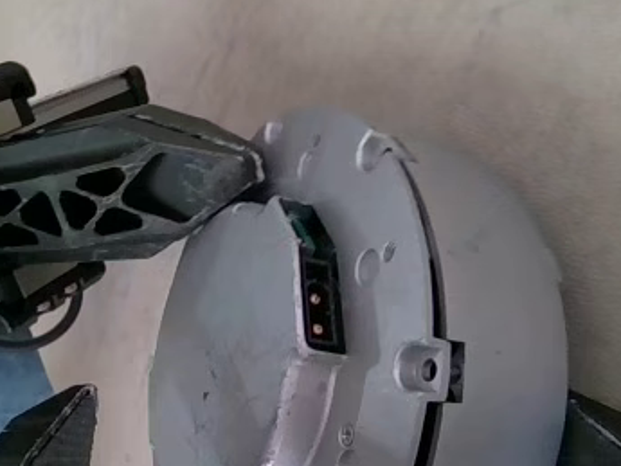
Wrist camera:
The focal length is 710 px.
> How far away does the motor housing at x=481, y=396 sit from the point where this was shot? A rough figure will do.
9 cm.
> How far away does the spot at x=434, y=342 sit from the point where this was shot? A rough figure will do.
8 cm.
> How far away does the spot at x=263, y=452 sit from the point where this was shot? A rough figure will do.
9 cm.
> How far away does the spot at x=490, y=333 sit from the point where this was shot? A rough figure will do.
9 cm.
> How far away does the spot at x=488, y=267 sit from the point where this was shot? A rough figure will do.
9 cm.
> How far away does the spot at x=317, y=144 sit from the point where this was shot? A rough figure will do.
11 cm.
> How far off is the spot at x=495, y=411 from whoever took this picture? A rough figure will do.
9 cm.
